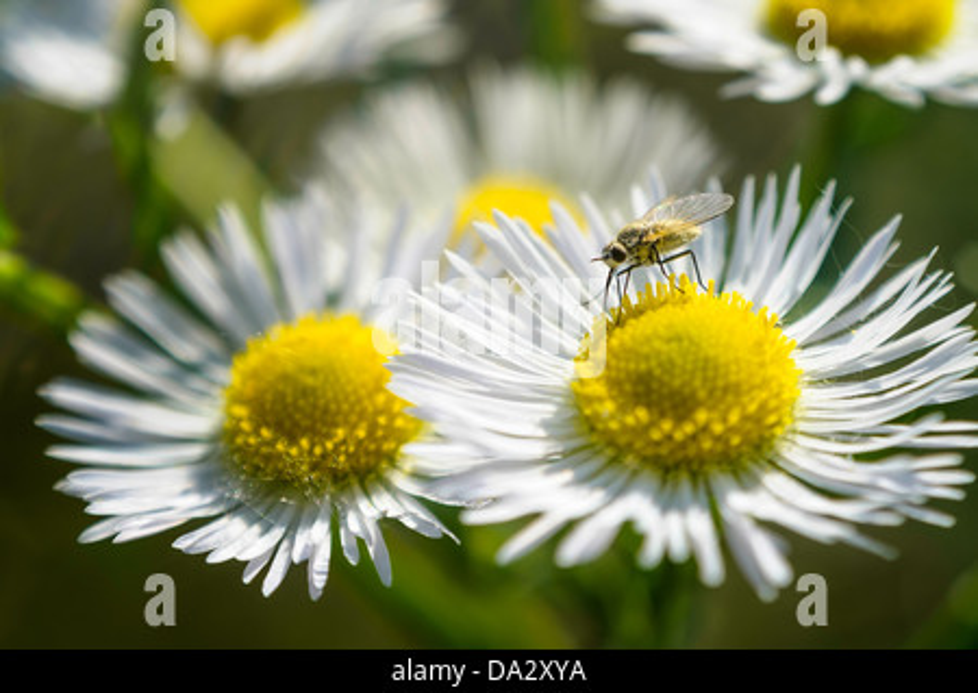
The width across the daisy flower seen at <248, 400> works out to 16 millimeters.
